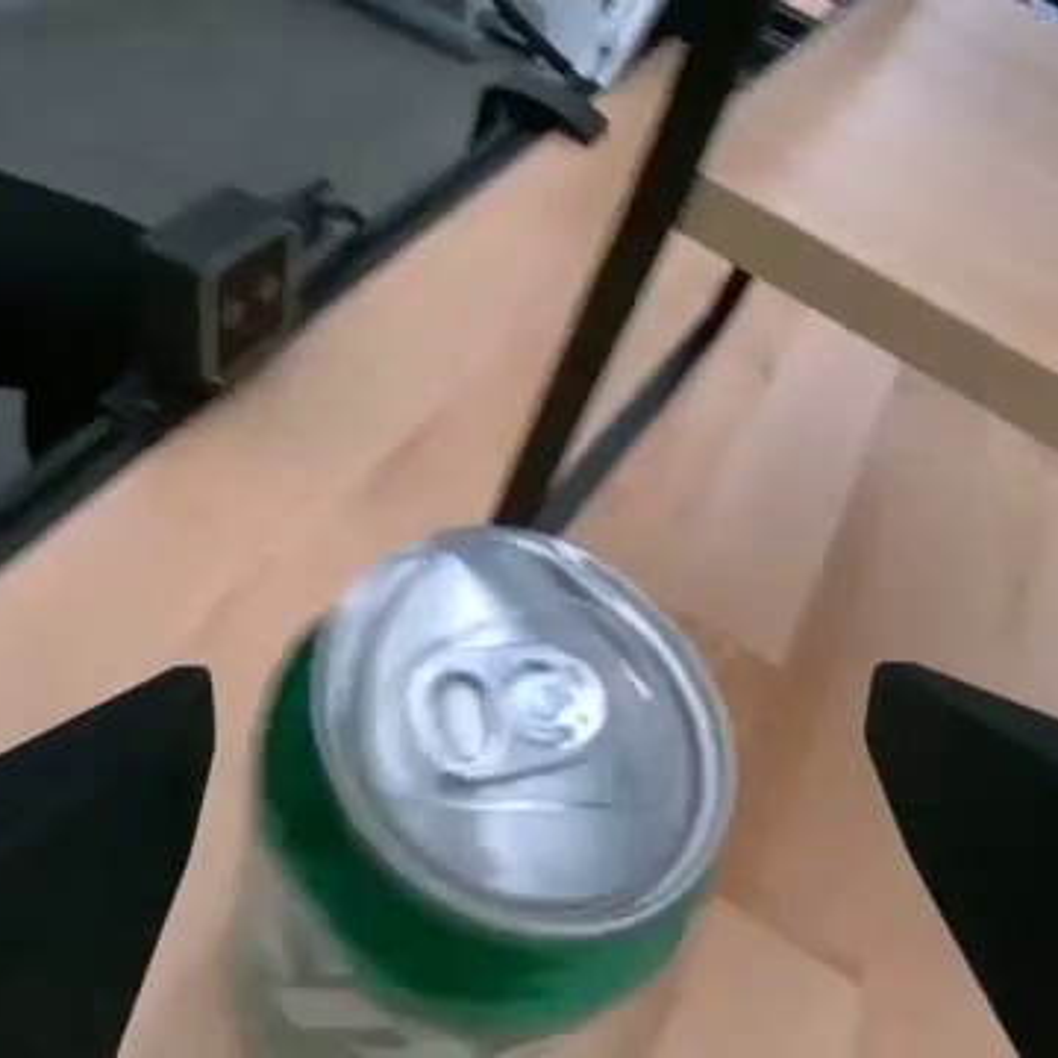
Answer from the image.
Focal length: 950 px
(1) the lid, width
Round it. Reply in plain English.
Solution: The width across the lid works out to 6 cm.
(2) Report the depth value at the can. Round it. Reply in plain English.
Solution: The image puts the can at a depth of 11 cm.
